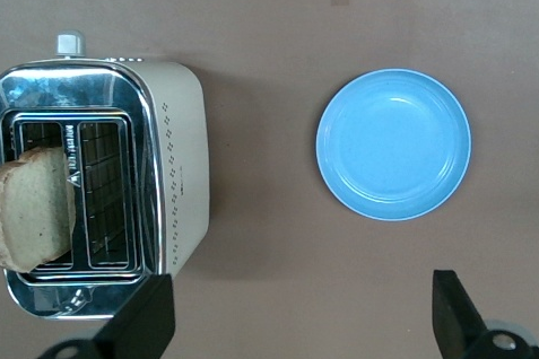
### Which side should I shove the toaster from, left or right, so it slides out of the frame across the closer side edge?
Right.

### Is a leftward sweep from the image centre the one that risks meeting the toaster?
Yes.

